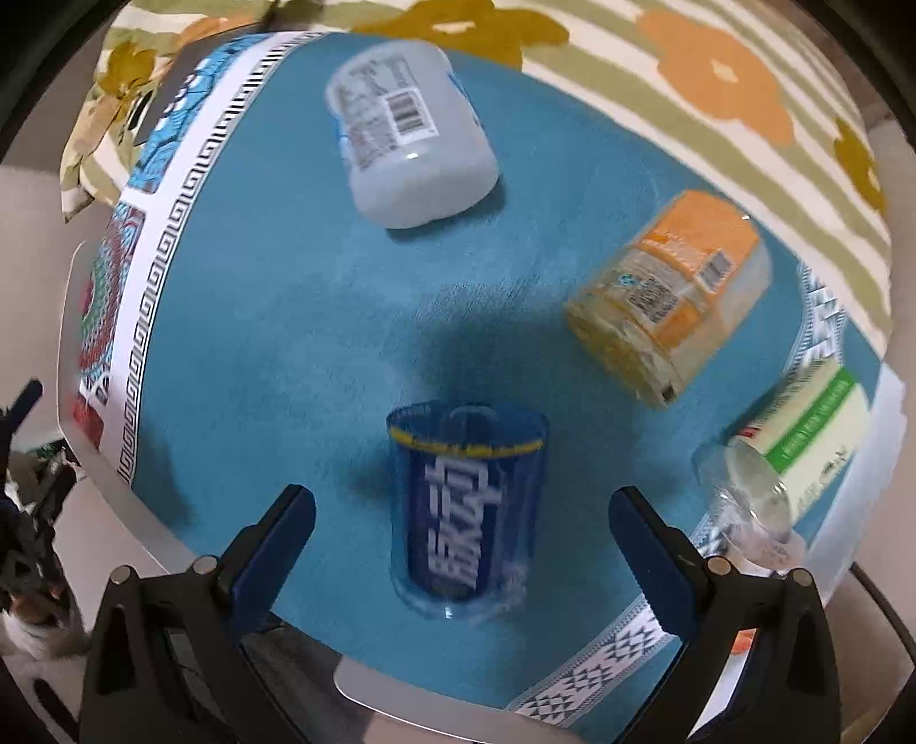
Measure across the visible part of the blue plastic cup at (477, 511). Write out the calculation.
Real size ≈ 5.3 cm
Endpoints: (392, 506), (536, 515)
Size in the image = √((536 - 392)² + (515 - 506)²) = 144 px
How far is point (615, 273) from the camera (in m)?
0.113
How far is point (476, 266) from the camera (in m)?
0.156
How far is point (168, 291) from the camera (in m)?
0.176
